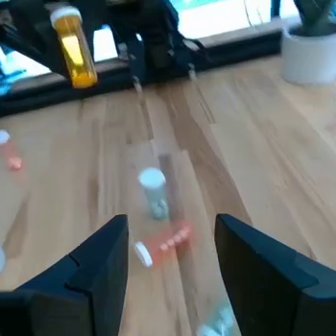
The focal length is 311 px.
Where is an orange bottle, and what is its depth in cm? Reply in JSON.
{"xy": [74, 47], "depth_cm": 27.2}
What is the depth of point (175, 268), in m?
0.318
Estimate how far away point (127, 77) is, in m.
0.618
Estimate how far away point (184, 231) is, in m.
0.347
